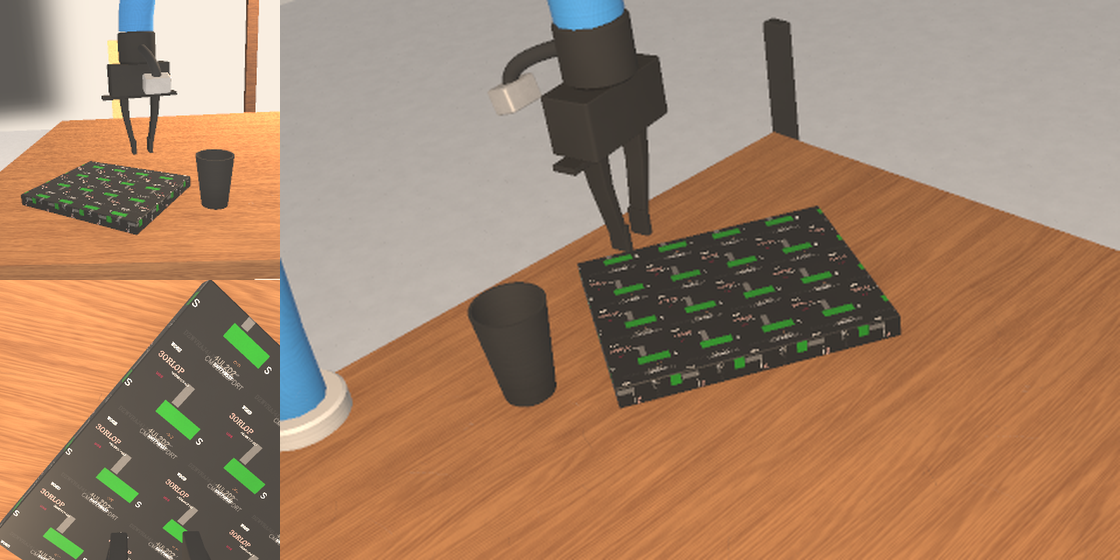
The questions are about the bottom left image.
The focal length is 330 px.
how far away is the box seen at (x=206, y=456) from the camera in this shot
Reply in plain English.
Along the camera's viewing axis, the box seen at (x=206, y=456) is 207 mm out.
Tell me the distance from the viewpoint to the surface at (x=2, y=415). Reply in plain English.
The surface at (x=2, y=415) is at a depth of 218 mm.
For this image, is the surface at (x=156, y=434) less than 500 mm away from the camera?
yes
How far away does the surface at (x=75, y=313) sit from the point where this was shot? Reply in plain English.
The surface at (x=75, y=313) sits 202 mm from the camera.
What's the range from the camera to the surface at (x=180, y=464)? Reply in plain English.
From the lens, the surface at (x=180, y=464) is about 208 mm away.
